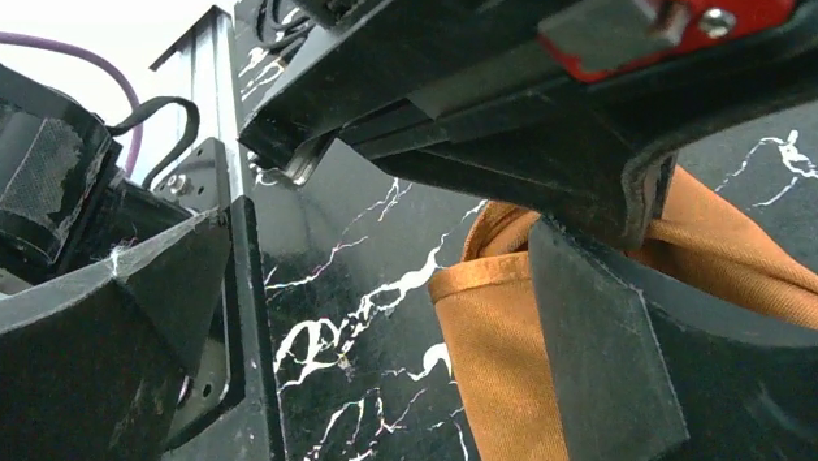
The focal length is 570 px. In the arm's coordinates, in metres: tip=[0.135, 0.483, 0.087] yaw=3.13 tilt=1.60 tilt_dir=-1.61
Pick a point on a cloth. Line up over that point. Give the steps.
Cloth: pixel (706, 244)
Spot straight below the gripper: (501, 318)
Error right in the picture ~ 0.070 m
Error up in the picture ~ -0.012 m, after correcting for the viewing angle (in raw pixels, the point is above the landing spot)
Picture right, in the arm's axes = (cos(yaw), sin(yaw)) = (cos(3.13), sin(3.13)) = (-1.000, 0.012)
Picture up, in the arm's axes = (-sin(yaw), cos(yaw)) = (-0.012, -1.000)
Move = error right * picture right + error up * picture up = 0.070 * (-1.000, 0.012) + (-0.012) * (-0.012, -1.000) = (-0.070, 0.013) m
Goal = tip + move = (0.135, 0.483) + (-0.070, 0.013) = (0.065, 0.496) m
Distance to move = sqrt((-0.070)**2 + 0.013**2) = 0.071 m
Already lined up (within 0.02 m)? 0.071 >= 0.02, so no
